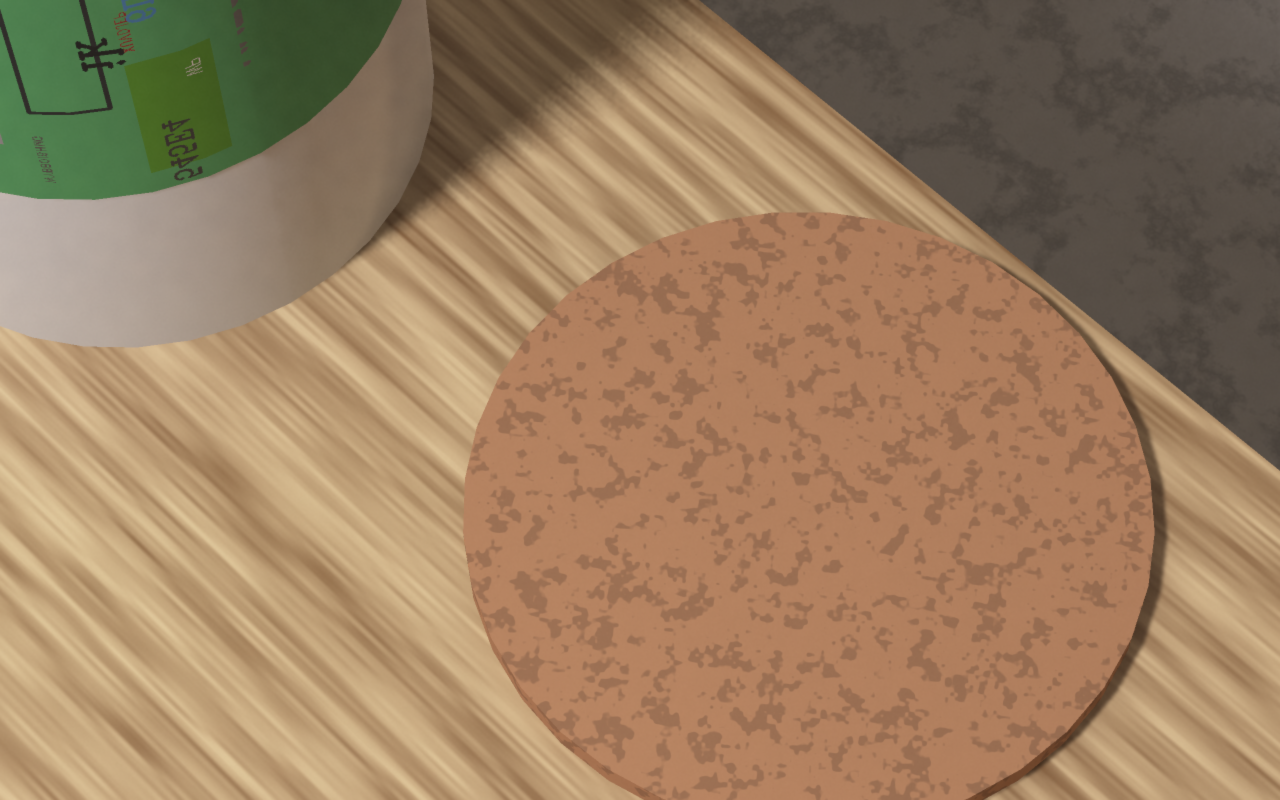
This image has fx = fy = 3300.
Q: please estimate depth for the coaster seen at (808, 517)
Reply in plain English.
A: The coaster seen at (808, 517) has a depth from the camera of 45.4 cm.
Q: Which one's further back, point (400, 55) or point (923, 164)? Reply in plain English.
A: Between point (400, 55) and point (923, 164), the one lying at greater depth is point (923, 164).
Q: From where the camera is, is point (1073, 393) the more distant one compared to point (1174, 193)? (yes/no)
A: no
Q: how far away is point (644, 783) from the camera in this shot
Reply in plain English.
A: Point (644, 783) is at a depth of 43.6 cm.
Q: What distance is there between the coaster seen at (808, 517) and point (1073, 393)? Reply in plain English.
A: distance from the coaster seen at (808, 517) to point (1073, 393) is roughly 4.2 cm
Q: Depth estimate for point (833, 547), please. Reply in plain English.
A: The depth of point (833, 547) is 45.2 cm.
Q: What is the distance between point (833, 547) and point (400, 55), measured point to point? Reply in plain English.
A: The actual distance between point (833, 547) and point (400, 55) is close to 9.1 cm.
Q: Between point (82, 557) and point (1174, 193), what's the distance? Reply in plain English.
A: Straight-line distance, point (82, 557) to point (1174, 193): 118.2 cm.
